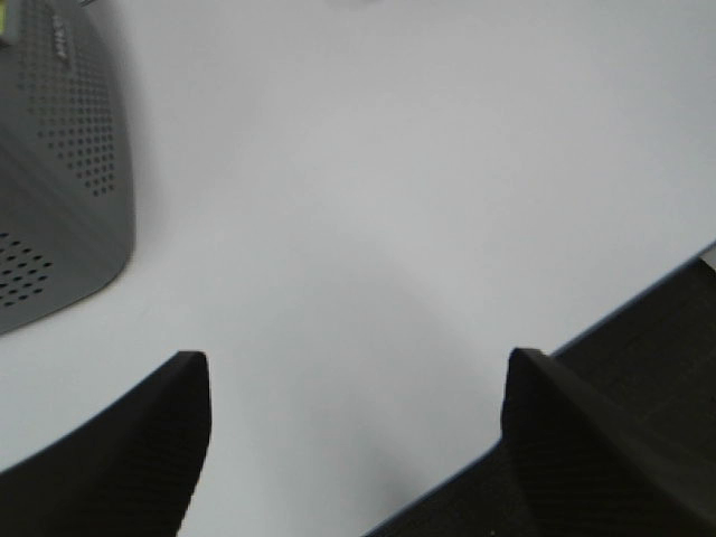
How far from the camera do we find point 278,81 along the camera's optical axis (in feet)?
1.644

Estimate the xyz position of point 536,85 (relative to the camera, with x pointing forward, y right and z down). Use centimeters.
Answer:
(45.0, 14.6, -12.9)

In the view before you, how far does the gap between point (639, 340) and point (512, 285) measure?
0.838m

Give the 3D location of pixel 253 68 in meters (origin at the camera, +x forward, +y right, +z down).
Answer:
(0.515, -0.095, -0.163)

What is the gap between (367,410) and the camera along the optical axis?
344 mm

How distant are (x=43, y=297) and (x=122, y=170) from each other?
0.385 feet

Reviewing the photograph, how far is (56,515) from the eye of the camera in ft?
0.205

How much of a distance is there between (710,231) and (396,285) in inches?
8.27

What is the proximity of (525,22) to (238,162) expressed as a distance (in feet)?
0.910

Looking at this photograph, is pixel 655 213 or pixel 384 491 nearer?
pixel 384 491

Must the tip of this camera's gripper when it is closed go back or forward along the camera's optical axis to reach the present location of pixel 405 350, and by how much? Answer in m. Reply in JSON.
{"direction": "forward", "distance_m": 0.239}

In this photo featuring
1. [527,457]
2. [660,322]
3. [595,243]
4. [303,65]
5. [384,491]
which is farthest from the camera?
[660,322]

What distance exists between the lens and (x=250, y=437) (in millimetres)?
348

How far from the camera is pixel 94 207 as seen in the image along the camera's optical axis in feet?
1.249

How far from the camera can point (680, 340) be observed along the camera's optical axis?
105.7cm

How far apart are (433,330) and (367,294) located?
52 millimetres

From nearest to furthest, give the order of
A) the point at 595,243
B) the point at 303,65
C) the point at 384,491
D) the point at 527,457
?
the point at 527,457 < the point at 384,491 < the point at 595,243 < the point at 303,65

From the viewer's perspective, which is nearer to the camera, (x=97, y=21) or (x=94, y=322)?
(x=94, y=322)

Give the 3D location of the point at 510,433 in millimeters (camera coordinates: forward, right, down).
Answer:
(117, 33, 40)

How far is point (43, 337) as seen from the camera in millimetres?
408

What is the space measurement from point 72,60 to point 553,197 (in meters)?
0.371

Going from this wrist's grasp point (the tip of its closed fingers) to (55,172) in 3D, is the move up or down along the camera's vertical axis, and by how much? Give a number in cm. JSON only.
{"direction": "up", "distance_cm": 7.6}

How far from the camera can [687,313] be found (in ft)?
3.541

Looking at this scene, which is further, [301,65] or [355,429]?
[301,65]

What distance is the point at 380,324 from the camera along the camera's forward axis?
0.371 metres

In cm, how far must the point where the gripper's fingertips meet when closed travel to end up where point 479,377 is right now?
24.1

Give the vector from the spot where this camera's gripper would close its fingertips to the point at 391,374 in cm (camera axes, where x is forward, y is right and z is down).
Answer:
(23.2, 2.2, 5.1)
